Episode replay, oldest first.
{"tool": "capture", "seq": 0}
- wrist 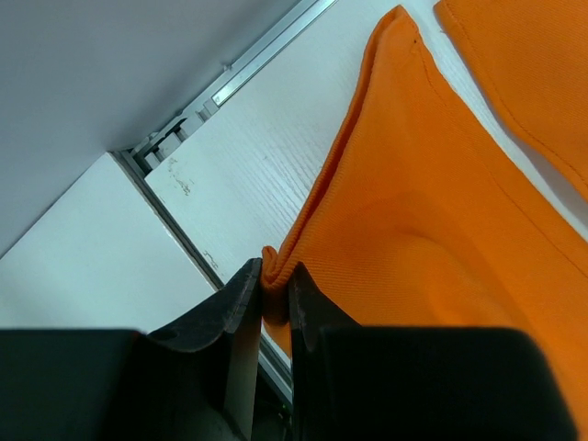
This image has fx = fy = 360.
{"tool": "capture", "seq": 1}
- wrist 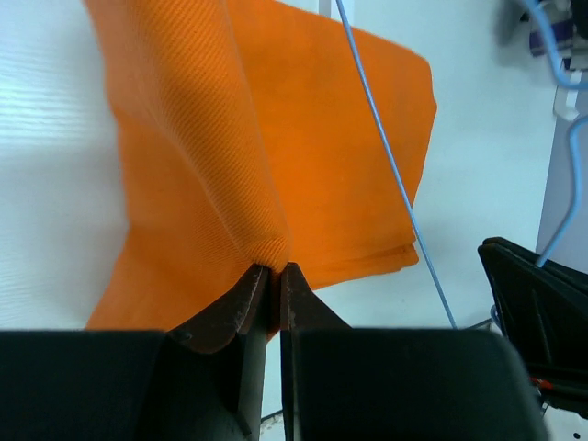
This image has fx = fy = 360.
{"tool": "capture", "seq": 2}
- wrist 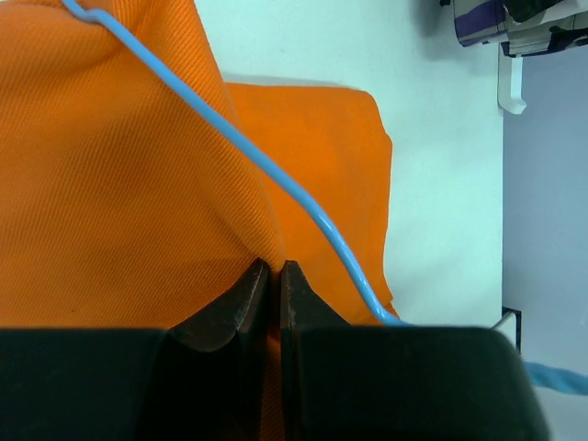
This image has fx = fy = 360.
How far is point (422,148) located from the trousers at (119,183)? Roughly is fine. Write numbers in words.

Thirty-six centimetres

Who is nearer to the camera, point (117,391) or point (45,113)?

Point (117,391)

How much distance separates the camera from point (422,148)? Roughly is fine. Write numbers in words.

Forty-three centimetres

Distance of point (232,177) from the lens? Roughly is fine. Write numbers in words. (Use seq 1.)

Twelve centimetres

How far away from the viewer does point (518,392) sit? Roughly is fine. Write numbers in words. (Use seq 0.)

Three centimetres

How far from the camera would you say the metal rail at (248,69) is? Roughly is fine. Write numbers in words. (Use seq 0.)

Twenty-nine centimetres

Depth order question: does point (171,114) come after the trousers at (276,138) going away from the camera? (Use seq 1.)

No

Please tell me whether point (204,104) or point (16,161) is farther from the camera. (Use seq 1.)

Point (16,161)

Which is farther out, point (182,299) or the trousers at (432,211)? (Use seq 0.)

Point (182,299)

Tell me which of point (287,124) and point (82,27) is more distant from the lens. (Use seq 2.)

Point (287,124)

